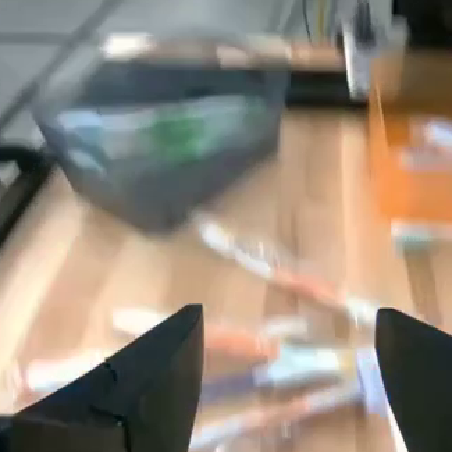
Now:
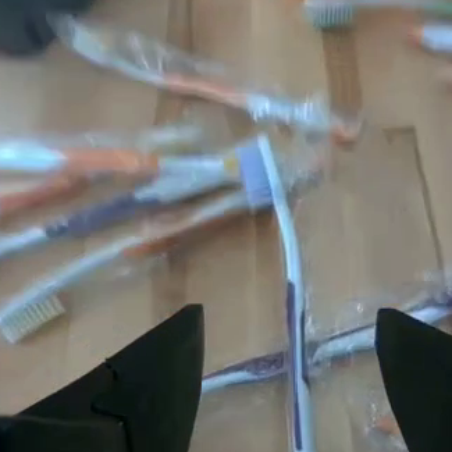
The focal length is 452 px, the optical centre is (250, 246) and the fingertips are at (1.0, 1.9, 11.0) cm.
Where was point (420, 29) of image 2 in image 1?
out of view
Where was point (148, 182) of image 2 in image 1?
[264, 366]
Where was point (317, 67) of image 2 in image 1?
[402, 281]
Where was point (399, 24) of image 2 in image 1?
out of view
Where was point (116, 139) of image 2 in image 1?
[230, 321]
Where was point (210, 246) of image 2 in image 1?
[314, 436]
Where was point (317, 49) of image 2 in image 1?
[401, 267]
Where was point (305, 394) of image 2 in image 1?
out of view
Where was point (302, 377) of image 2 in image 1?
out of view
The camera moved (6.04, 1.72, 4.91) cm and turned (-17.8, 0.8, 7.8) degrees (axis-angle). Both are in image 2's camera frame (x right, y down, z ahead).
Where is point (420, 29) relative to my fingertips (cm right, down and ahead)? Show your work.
In image 1: out of view, so can't triangulate
Depth ≈ 26.9 cm
Right of the camera ≈ 10.3 cm
Down from the camera ≈ -13.0 cm
Offset = (right, down, depth) - fingertips = (10.3, -13.0, 26.9) - (1.0, 1.9, 11.0) = (9.3, -14.9, 15.9) cm
If I closed now, would that point be between the fingertips? no
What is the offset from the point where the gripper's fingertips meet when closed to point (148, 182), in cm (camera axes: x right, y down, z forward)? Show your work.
In image 1: (264, 366)
Lens distortion: small
With the camera's turn undone = (264, 366) rotated by (17.8, -0.8, -7.8) degrees = (264, 221)
Parallax in x = 264 - 148 = 116 px
Pixels from centre = 264 - 250 = 14 px
Depth = (focal length · move right - pixels from centre · move ahead) / parallax = (452 · 6.04 - 14 · 4.91) / 116 = (2730.08 - 68.74) / 116 = 2661.34 / 116 = 22.9 cm
Right of the camera = (x - centre x) · depth / focal length = (148 - 250) · 22.9 / 452 = -5.2 cm
Down from the camera = (y - centre y) · depth / focal length = (182 - 246) · 22.9 / 452 = -3.2 cm
Offset = (right, down, depth) - fingertips = (-5.2, -3.2, 22.9) - (1.0, 1.9, 11.0) = (-6.2, -5.1, 11.9) cm
If I closed now, would that point be between the fingertips? no
